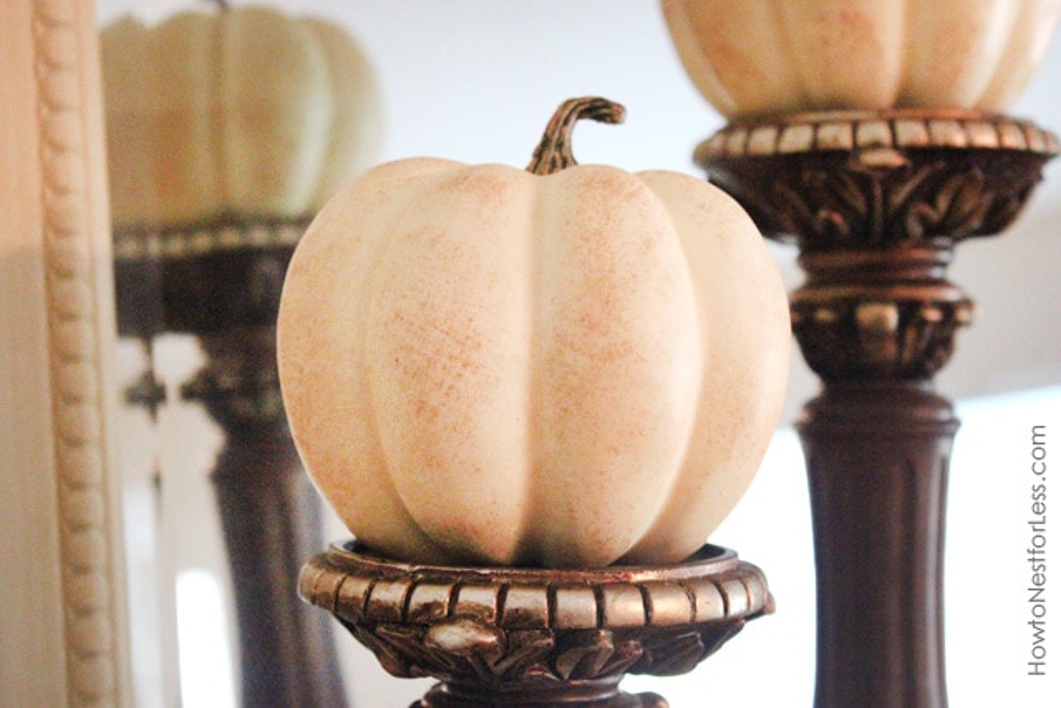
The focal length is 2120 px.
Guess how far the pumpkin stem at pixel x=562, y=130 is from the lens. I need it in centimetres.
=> 51.7 cm
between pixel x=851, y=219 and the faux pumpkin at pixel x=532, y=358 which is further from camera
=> pixel x=851, y=219
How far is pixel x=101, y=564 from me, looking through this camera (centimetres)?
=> 67.9 cm
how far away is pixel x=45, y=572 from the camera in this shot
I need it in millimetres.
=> 668 mm
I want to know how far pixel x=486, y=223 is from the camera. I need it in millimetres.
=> 479 mm
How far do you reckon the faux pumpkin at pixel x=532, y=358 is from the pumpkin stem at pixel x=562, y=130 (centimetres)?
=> 7.1 cm
